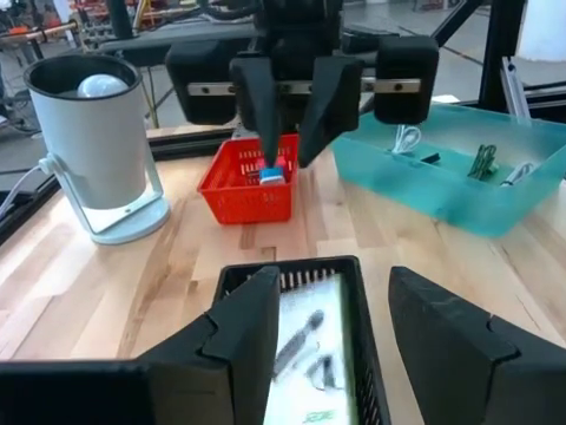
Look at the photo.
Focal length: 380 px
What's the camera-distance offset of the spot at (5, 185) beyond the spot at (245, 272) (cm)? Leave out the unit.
243.2
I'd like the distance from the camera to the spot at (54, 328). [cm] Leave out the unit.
35.7
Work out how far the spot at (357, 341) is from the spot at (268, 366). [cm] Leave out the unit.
18.6
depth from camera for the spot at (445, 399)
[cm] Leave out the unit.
7.2
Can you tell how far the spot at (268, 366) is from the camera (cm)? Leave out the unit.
8.6
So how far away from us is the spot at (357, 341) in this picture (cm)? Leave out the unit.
25.5
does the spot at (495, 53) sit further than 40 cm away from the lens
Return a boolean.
true
